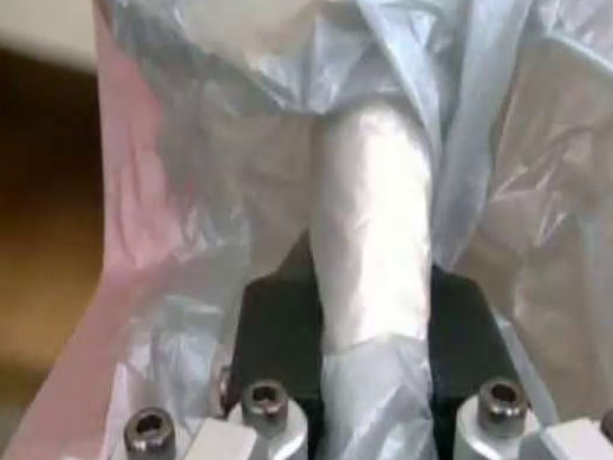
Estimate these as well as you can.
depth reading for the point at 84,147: 639 millimeters
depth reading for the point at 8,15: 328 millimeters
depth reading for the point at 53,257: 538 millimeters
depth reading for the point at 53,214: 569 millimeters
